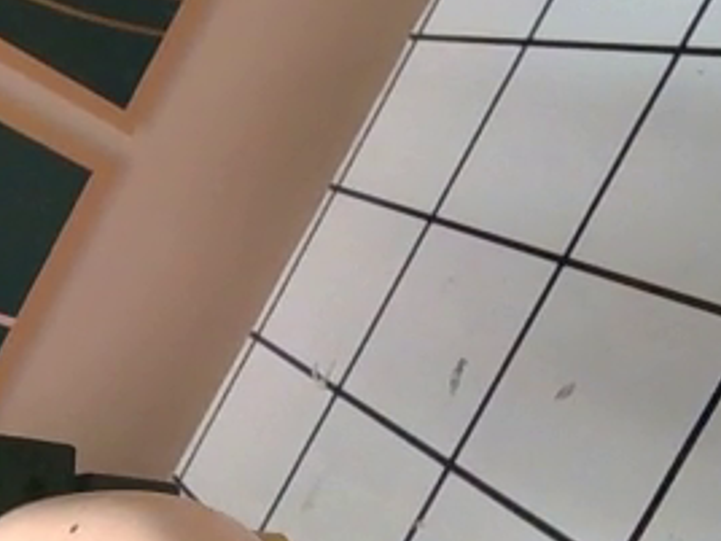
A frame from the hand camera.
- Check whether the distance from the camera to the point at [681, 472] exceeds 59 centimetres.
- no
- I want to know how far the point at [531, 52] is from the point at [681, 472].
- 25.0 centimetres
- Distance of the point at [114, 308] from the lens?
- 67.6 centimetres
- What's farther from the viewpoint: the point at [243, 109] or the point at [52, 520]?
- the point at [243, 109]
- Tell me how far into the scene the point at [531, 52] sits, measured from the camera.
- 55.9 centimetres
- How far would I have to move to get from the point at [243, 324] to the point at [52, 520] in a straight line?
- 54.7 centimetres
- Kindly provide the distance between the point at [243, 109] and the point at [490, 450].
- 32.3 centimetres
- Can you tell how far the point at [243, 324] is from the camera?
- 65.8 centimetres
